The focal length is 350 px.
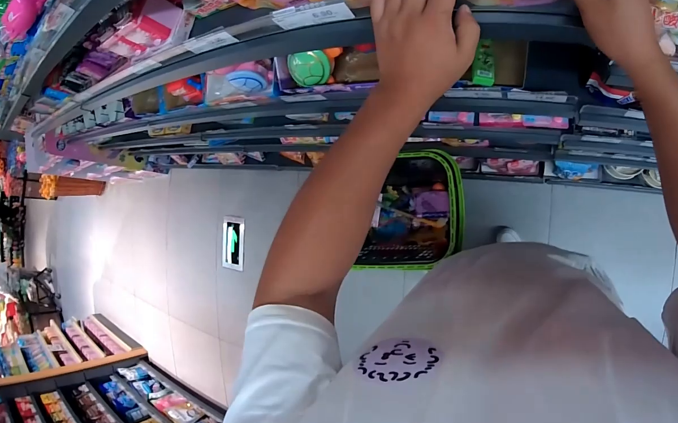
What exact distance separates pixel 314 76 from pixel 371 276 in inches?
23.88

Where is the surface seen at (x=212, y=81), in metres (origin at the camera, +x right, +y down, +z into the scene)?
(-0.329, -0.309, 0.783)

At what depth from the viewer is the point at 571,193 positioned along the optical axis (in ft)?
3.584

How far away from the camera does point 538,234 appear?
1.185 m

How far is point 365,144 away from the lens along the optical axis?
31.2cm

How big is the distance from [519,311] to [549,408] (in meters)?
0.121

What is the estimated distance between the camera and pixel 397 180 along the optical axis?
1.412 metres

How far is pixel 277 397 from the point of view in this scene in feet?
0.818

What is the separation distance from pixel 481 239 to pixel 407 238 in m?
0.312

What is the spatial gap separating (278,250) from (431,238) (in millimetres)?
1013

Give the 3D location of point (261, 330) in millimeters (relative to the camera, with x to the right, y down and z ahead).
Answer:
(-74, 104, 294)

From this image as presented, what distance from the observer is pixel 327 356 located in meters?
0.295

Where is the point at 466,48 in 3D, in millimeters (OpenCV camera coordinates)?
(110, -151, 280)

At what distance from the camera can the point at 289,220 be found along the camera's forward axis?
34.4 centimetres

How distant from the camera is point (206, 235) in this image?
1942mm

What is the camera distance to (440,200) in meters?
1.272
